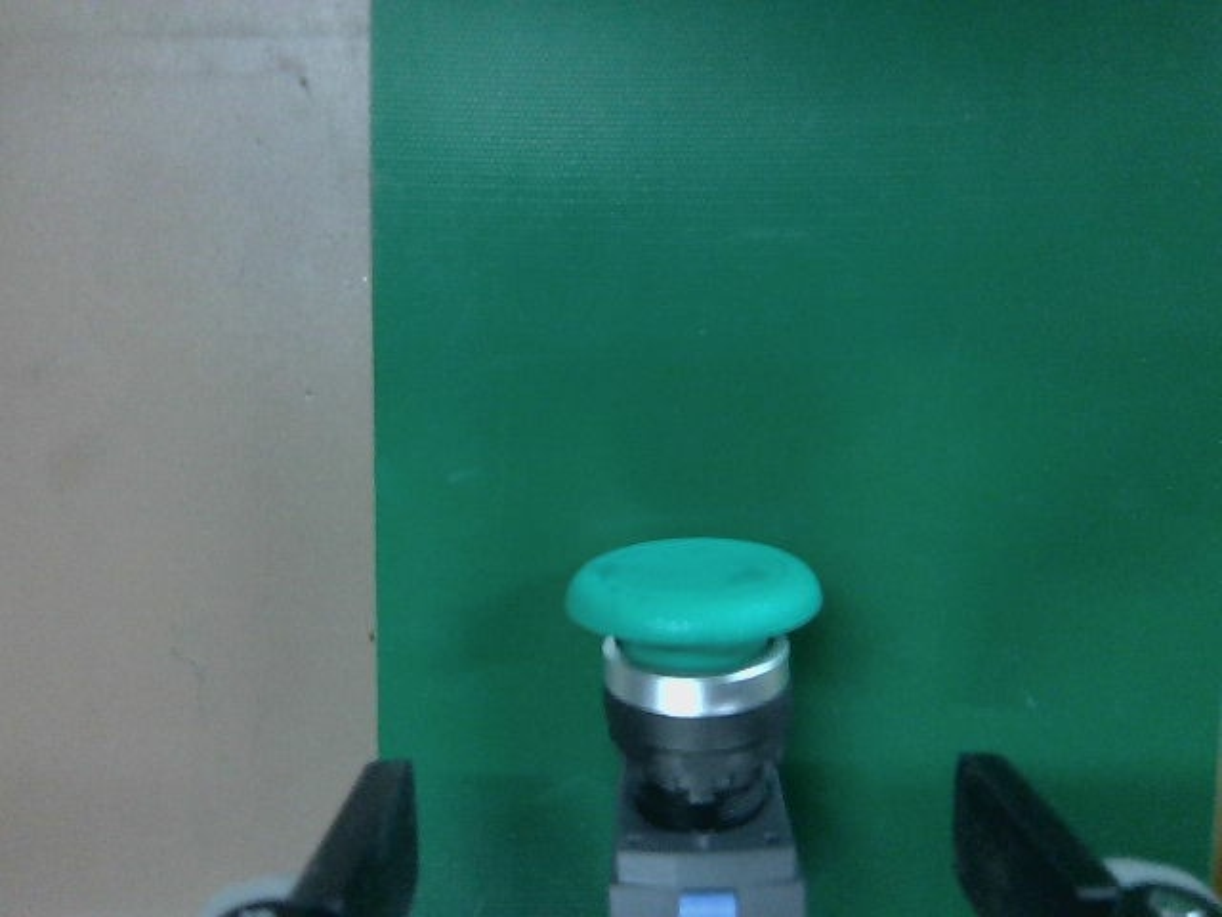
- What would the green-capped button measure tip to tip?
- Approximately 4.3 cm.
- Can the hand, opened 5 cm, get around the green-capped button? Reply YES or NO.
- YES.
